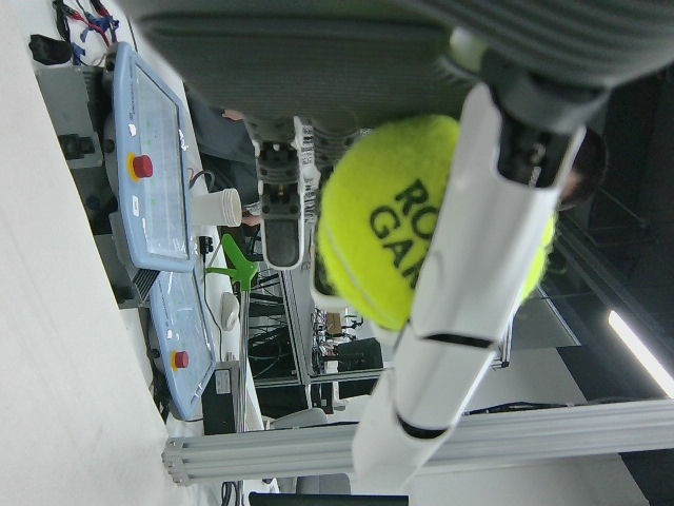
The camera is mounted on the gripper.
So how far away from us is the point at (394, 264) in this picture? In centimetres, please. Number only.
9.6
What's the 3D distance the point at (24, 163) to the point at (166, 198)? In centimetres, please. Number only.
29.0
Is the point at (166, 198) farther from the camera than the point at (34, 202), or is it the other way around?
point at (166, 198)
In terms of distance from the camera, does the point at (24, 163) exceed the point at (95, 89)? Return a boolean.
False
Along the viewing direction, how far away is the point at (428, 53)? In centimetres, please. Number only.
7.7
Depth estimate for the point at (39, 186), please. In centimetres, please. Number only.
45.1
